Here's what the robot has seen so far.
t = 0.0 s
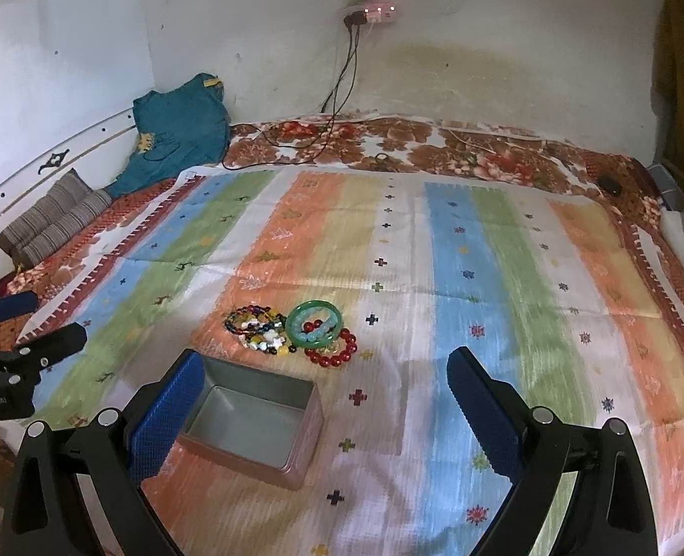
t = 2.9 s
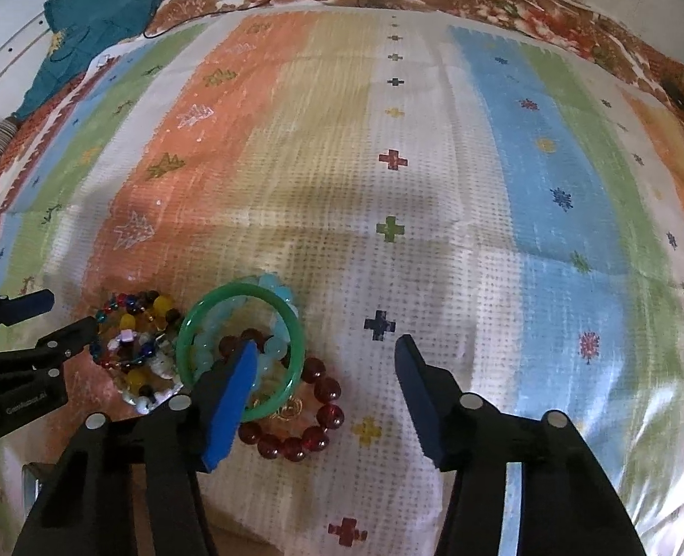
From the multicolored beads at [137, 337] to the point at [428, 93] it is 30.8 cm.
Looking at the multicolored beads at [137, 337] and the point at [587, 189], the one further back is the point at [587, 189].
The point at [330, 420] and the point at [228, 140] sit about 22.3 cm from each other.
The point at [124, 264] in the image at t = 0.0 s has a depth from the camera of 51.5 cm.
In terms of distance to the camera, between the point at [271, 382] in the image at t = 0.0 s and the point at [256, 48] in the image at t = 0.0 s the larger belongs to the point at [256, 48] in the image at t = 0.0 s.
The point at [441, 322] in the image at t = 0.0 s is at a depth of 38.9 cm.
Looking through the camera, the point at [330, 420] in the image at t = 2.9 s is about 13.9 cm away.
